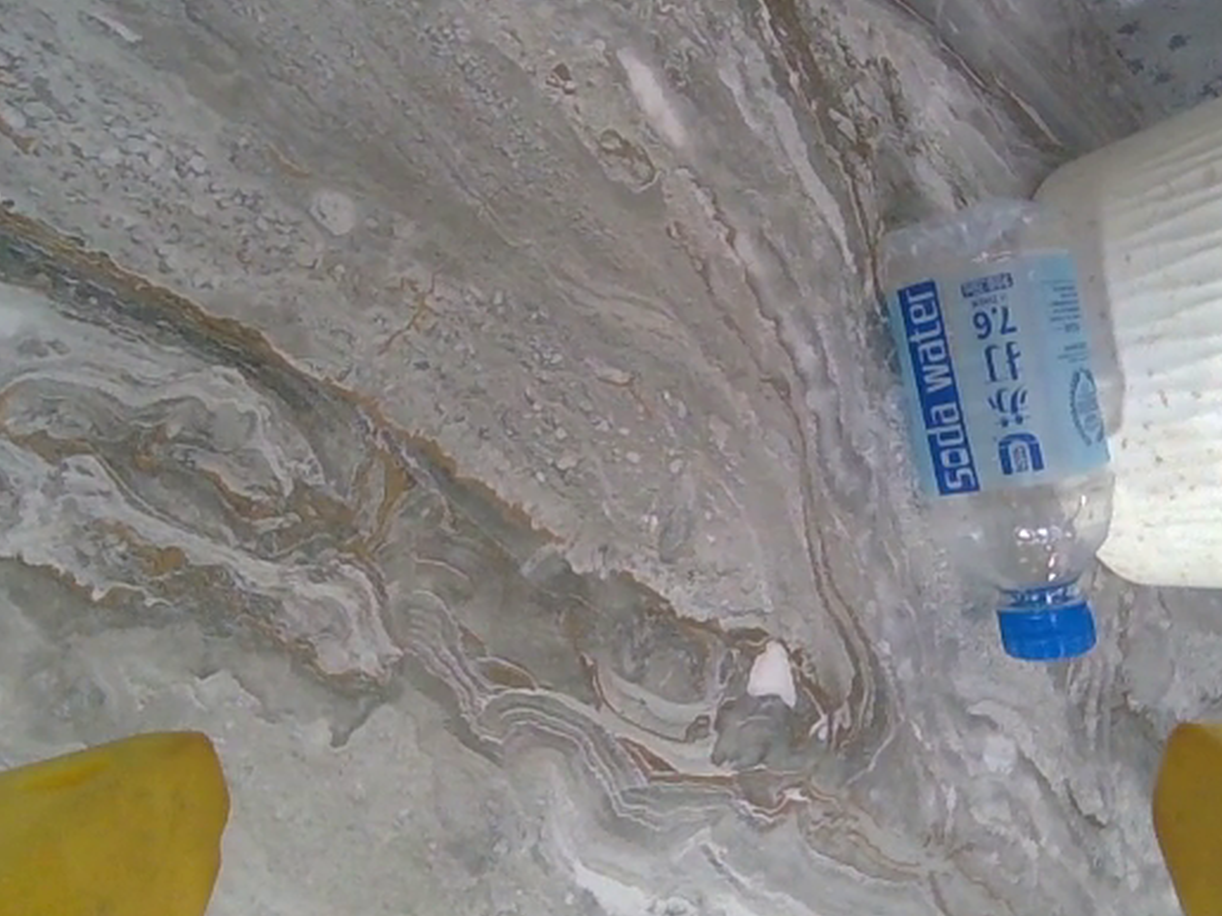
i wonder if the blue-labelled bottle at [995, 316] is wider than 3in No.
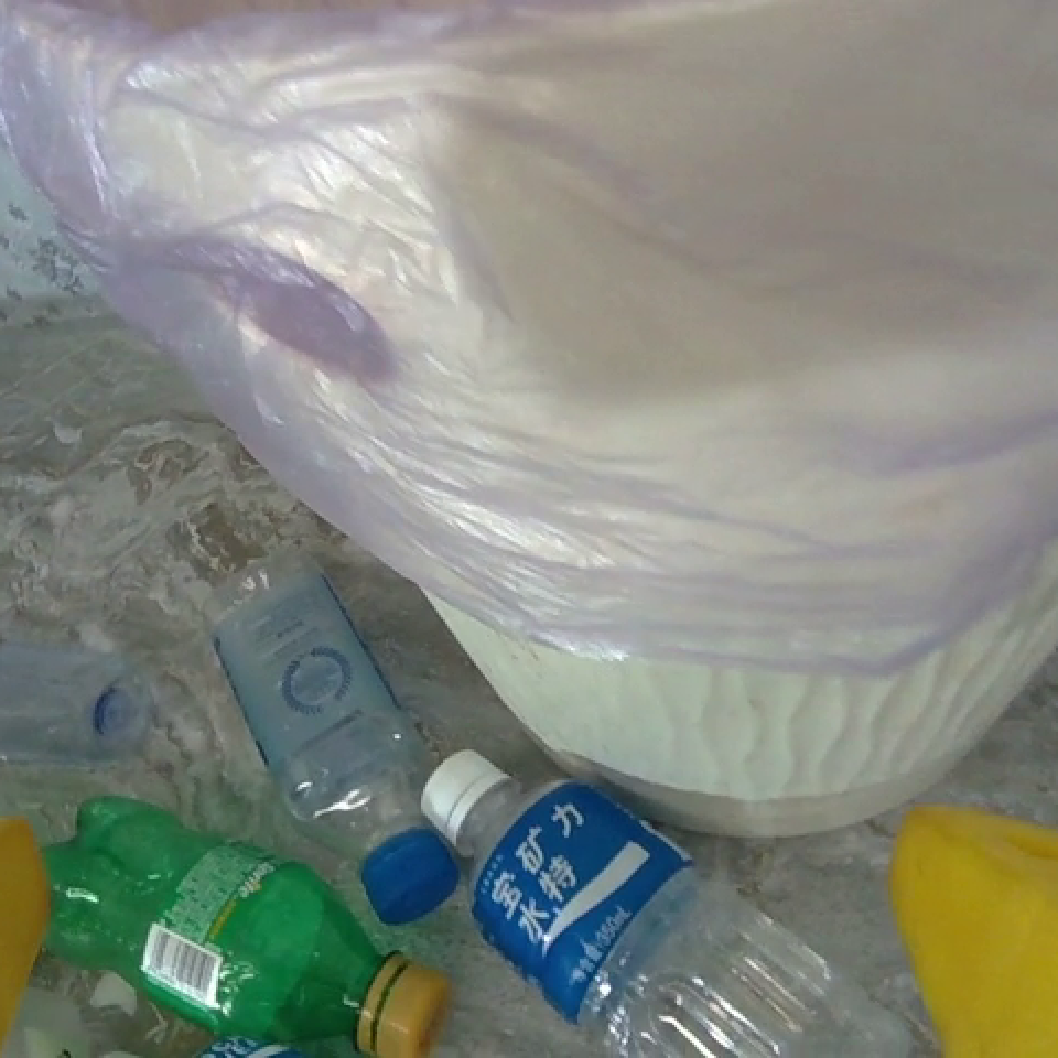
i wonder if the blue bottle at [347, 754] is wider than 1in Yes.
